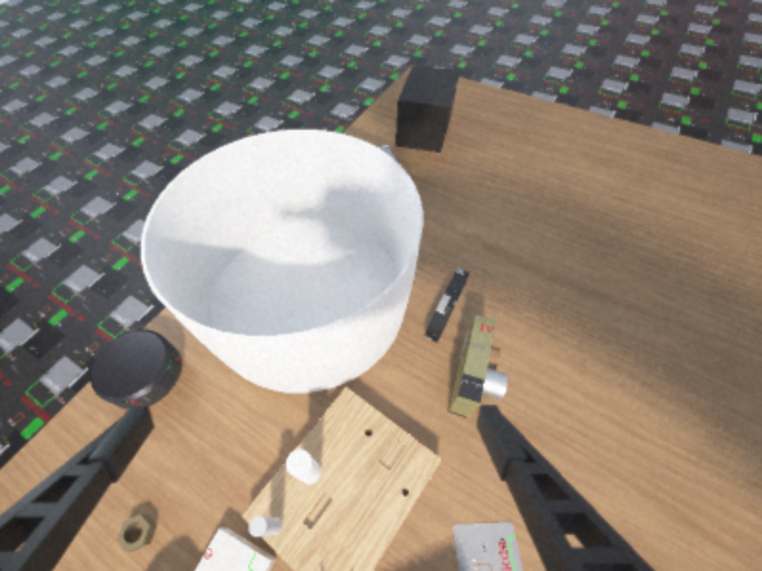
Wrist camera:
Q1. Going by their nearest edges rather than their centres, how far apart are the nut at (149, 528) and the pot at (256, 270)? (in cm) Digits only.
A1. 15.2

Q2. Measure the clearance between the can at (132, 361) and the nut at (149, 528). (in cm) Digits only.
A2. 10.6

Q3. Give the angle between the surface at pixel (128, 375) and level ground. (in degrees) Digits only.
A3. 0

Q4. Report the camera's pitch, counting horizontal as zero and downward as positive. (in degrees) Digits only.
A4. 56

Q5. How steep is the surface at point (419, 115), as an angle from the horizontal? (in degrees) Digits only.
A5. 90

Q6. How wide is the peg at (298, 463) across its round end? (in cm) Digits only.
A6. 2.0

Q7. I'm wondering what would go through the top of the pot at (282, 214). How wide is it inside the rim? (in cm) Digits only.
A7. 25.4

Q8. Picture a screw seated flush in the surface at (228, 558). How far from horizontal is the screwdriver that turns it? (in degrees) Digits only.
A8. 90

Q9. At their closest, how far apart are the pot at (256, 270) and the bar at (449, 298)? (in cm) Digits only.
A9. 2.9

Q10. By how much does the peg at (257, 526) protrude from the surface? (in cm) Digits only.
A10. 5.6

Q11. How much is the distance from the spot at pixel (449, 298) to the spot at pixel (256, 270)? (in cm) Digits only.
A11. 25.2

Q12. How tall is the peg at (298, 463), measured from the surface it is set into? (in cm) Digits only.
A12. 6.1

